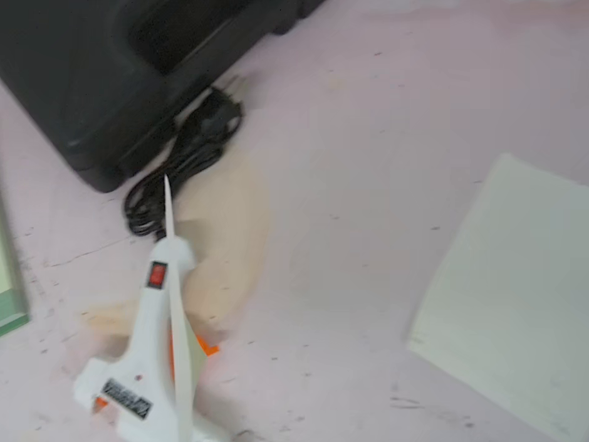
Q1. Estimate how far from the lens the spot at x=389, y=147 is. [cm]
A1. 29.0 cm.

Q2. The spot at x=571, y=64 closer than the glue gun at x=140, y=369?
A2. No.

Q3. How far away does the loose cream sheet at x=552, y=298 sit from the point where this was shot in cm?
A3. 26.2 cm.

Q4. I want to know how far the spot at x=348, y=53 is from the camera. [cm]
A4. 31.3 cm.

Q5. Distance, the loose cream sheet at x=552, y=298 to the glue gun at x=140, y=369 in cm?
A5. 22.1 cm.

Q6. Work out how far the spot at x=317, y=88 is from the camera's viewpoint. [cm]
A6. 30.4 cm.

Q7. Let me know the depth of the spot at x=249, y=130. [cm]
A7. 29.2 cm.

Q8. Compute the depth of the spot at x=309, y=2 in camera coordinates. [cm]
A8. 30.3 cm.

